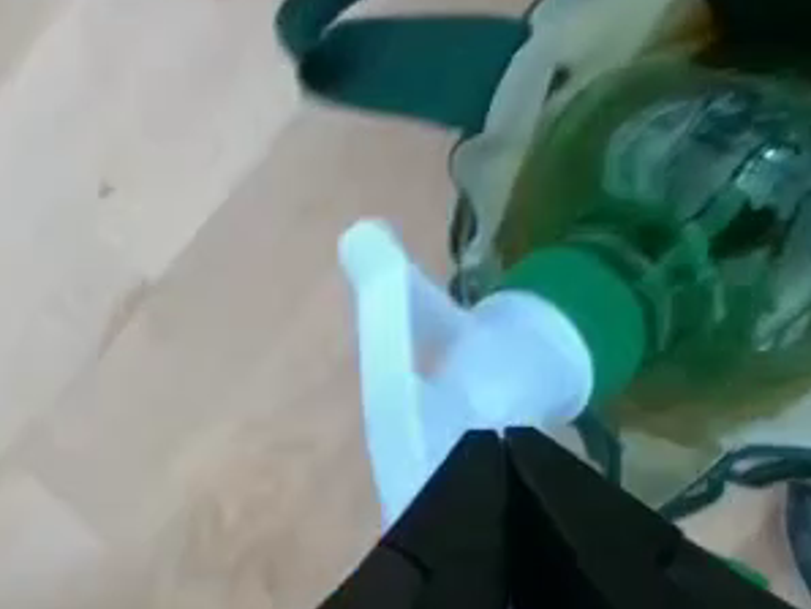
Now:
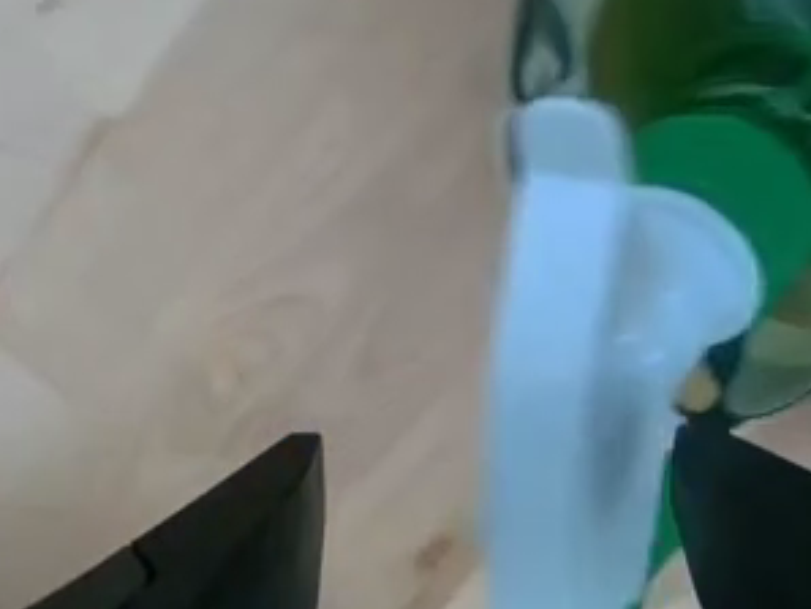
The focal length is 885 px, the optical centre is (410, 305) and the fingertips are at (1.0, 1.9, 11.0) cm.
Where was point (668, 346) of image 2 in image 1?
[509, 405]
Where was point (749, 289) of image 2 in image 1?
[583, 368]
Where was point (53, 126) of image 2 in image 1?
[99, 291]
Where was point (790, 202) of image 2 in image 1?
[619, 314]
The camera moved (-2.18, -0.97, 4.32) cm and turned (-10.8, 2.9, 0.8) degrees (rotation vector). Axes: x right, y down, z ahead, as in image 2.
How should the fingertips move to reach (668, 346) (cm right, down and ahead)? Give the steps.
Same point in image 1: (509, 405)
Lens distortion: small
Corrected for the turn = (509, 405) rotated by (10.8, -2.9, -0.8) degrees = (464, 236)
Disparity in x = 464 − 668 = -204 px
Pixels from centre = 464 − 410 = 54 px
Depth = (focal length × move right − pixels from centre × move ahead) ÷ disparity = (885 × (-2.18) − 54 × 4.32) ÷ (-204) = (-1929.3 − 233.28) ÷ (-204) = -2162.58 ÷ (-204) = 10.6 cm
Right of the camera = (x − centre x) × depth ÷ focal length = (668 − 410) × 10.6 ÷ 885 = 3.1 cm
Down from the camera = (y − centre y) × depth ÷ focal length = (346 − 305) × 10.6 ÷ 885 = 0.5 cm
From the fingertips = (right, down, depth) − fingertips = (3.1, 0.5, 10.6) − (1.0, 1.9, 11.0) = (2.1, -1.4, -0.4) cm
Between the fingers? maybe
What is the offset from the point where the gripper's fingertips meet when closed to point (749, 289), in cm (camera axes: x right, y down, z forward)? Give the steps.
Same point in image 1: (583, 368)
Lens distortion: small
Corrected for the turn = (583, 368) rotated by (10.8, -2.9, -0.8) degrees = (537, 199)
Disparity in x = 537 − 749 = -212 px
Pixels from centre = 537 − 410 = 127 px
Depth = (focal length × move right − pixels from centre × move ahead) ÷ disparity = (885 × (-2.18) − 127 × 4.32) ÷ (-212) = (-1929.3 − 548.64) ÷ (-212) = -2477.94 ÷ (-212) = 11.7 cm
Right of the camera = (x − centre x) × depth ÷ focal length = (749 − 410) × 11.7 ÷ 885 = 4.5 cm
Down from the camera = (y − centre y) × depth ÷ focal length = (289 − 305) × 11.7 ÷ 885 = -0.2 cm
From the fingertips = (right, down, depth) − fingertips = (4.5, -0.2, 11.7) − (1.0, 1.9, 11.0) = (3.5, -2.1, 0.7) cm
Between the fingers? maybe
